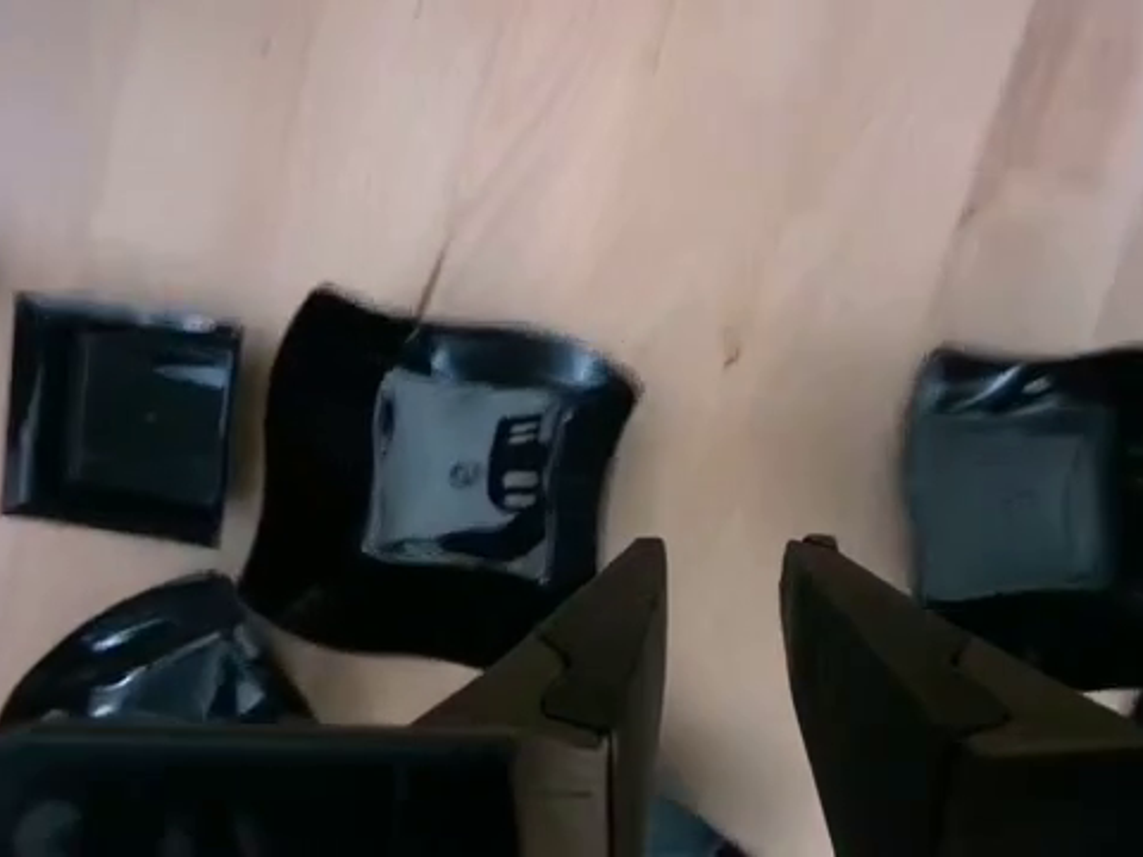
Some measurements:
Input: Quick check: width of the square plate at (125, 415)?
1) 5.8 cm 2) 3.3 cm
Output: 1
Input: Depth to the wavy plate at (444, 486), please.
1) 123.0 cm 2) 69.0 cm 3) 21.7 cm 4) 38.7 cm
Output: 3
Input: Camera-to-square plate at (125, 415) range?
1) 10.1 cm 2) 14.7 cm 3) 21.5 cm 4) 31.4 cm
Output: 3
